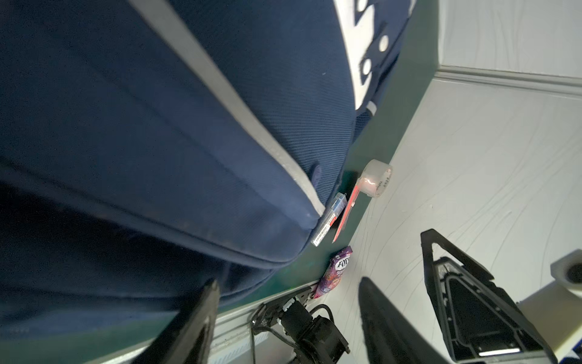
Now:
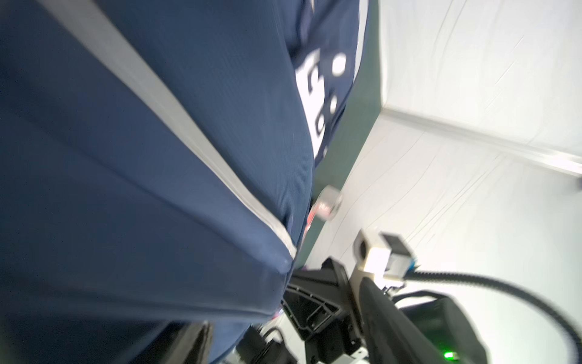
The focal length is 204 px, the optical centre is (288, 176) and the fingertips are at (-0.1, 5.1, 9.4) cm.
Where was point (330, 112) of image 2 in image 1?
[379, 53]
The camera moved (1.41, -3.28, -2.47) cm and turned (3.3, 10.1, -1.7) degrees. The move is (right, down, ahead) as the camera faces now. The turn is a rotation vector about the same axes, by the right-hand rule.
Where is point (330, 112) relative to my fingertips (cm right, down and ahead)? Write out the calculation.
In image 1: (379, 53)
Lens distortion: small
Corrected for the turn = (379, 53) rotated by (-3.3, -10.1, 1.7) degrees = (340, 77)
Parallax in y = 77 − 112 = -35 px
Pixels from centre = 77 − 176 = -99 px
Depth = (focal length × move down − pixels from centre × move ahead) ÷ parallax = (204 × (-3.28) − (-99) × (-2.47)) ÷ (-35) = (-669.12 − 244.53) ÷ (-35) = -913.65 ÷ (-35) = 26.1 cm
Right of the camera ≈ 5.4 cm
Down from the camera ≈ -7.6 cm
Offset = (right, down, depth) − fingertips = (5.4, -7.6, 26.1) − (-0.1, 5.1, 9.4) = (5.5, -12.7, 16.7) cm
Between the fingers? no
